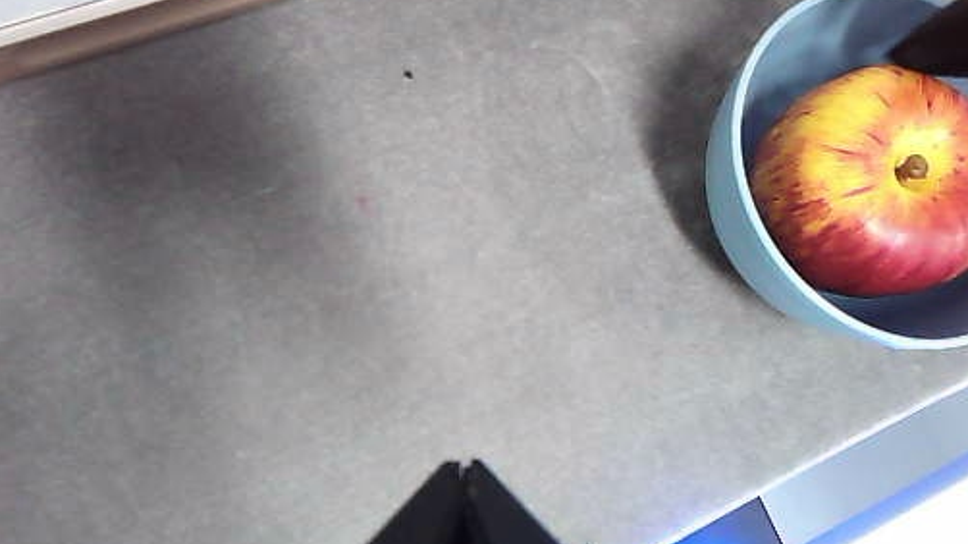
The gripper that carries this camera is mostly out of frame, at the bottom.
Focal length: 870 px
(1) Where do I need to move, side to side and up and down, to be pointing at the apple (millimetres)?
Solution: right by 126, then up by 18
(2) Where do I need to move, side to side and up and down, to be pointing at the bowl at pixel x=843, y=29 (millimetres)?
Solution: right by 131, then up by 56
(3) Ignoring left-right and up-down, how far ahead of the fingers along the gripper's pointing direction is the bowl (millimetres)?
Solution: 215
(4) Robot, how far forward along the gripper's axis is the apple from your fingertips (millimetres)?
Solution: 160
